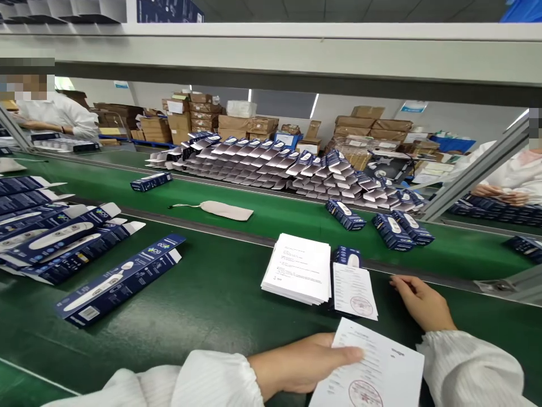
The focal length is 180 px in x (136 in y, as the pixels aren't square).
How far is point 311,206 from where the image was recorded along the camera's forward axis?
0.71m

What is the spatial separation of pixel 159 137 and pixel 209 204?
454.2 cm

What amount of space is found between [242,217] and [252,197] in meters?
0.18

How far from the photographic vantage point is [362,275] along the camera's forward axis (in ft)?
1.18

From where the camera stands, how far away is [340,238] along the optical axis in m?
0.56

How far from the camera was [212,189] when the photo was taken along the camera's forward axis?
75.8cm

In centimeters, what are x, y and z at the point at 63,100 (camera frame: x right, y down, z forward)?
(-154.8, -101.7, 122.8)

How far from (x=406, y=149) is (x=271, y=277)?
178.35 inches

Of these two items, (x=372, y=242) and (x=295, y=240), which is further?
(x=372, y=242)

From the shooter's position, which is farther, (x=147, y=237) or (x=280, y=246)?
(x=147, y=237)

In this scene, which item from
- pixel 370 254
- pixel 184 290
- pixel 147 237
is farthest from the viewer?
pixel 370 254

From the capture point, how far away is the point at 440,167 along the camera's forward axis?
354.7 centimetres

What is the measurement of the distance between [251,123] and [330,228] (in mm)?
3108

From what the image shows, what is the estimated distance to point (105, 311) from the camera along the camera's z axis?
0.888 feet

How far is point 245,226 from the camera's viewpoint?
1.782 ft

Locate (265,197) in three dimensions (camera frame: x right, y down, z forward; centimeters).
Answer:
(-2.7, -2.9, 72.2)

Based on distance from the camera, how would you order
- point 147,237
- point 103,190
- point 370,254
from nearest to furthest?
point 147,237, point 370,254, point 103,190

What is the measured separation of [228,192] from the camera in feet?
2.43

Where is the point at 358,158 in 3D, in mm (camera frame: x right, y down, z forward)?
(1537, -1059, 3303)

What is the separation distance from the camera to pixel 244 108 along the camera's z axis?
300.0cm

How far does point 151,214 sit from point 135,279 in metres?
0.27

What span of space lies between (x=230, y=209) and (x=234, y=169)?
37.3 cm
